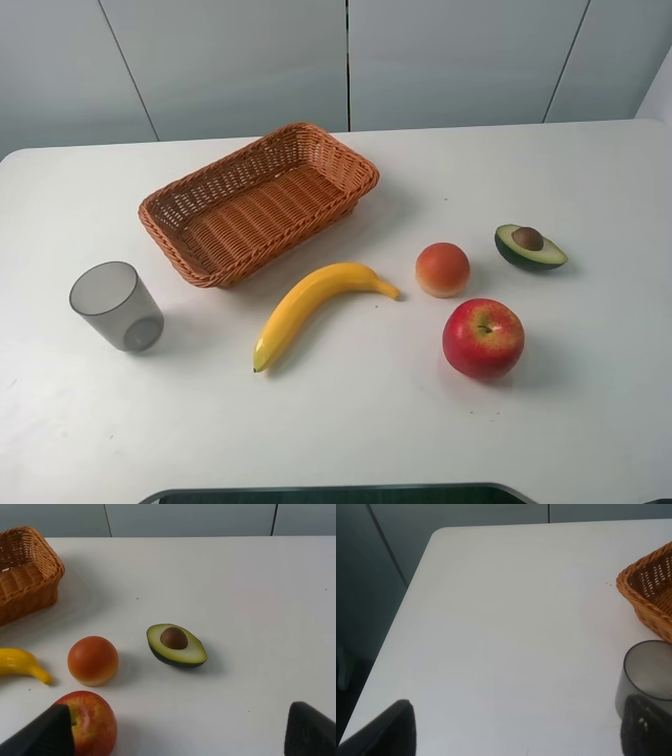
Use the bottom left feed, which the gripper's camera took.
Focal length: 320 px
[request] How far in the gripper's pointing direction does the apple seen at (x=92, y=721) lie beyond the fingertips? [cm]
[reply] 16.6 centimetres from the fingertips.
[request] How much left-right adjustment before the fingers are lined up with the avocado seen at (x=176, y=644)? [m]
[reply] 0.016 metres to the right, roughly.
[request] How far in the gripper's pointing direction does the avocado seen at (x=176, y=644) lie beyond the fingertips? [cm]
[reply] 28.4 centimetres along the approach axis.
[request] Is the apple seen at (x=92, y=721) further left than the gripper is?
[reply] Yes
